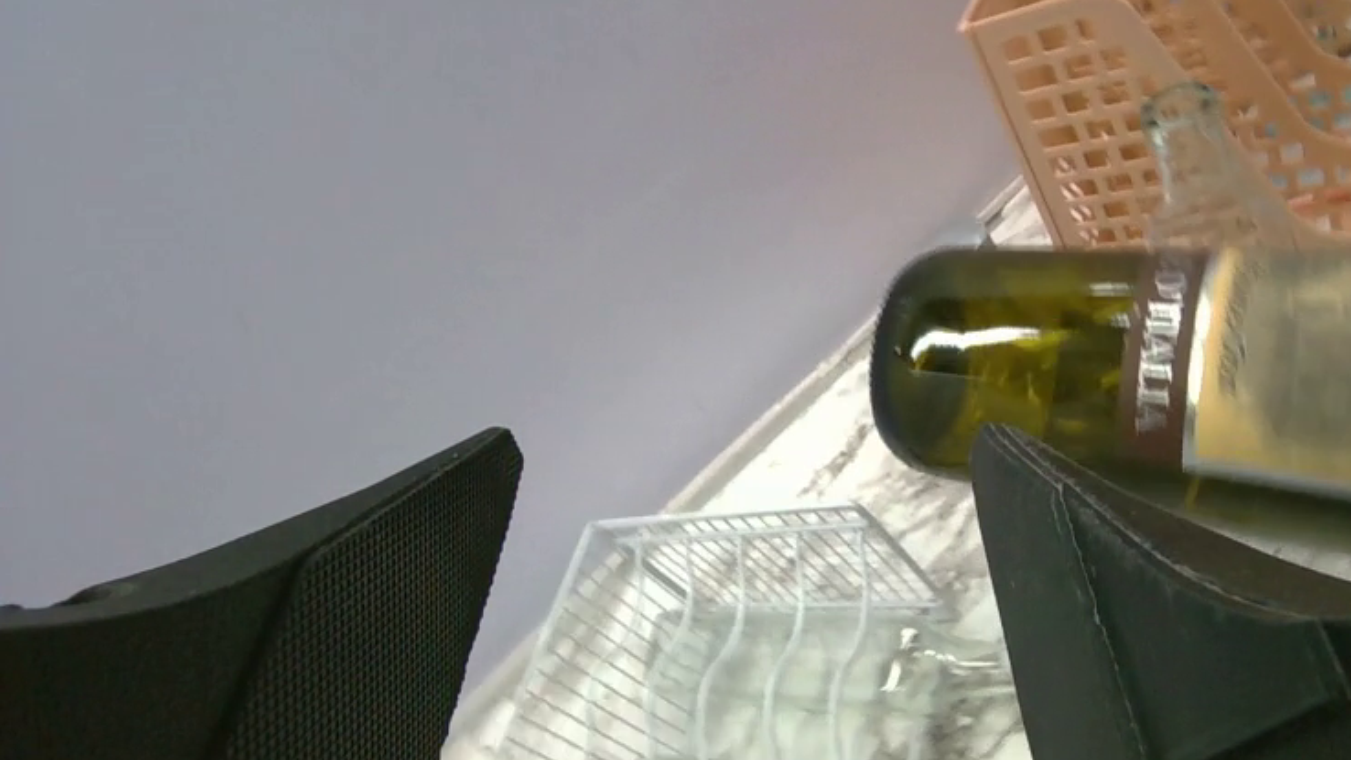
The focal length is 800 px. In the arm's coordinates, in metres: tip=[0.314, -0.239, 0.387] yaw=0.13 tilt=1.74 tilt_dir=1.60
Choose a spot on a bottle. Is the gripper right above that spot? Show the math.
Bottle: pixel (1315, 370)
Where the gripper would land: below the image
Gap right in the image: about 0.102 m
Gap up in the image: about 0.018 m
Image right, in the arm's axes = (cos(yaw), sin(yaw)) = (cos(0.13), sin(0.13)) = (0.992, 0.130)
Image up, in the arm's axes = (-sin(yaw), cos(yaw)) = (-0.130, 0.992)
Move = gap right * image right + gap up * image up = 0.102 * (0.992, 0.130) + 0.018 * (-0.130, 0.992) = (0.099, 0.031) m
Goal = tip + move = (0.314, -0.239) + (0.099, 0.031) = (0.413, -0.208) m
Length of the move = sqrt(0.099^2 + 0.031^2) = 0.104 m
Lined up (within 0.02 m)? 0.104 >= 0.02, so no
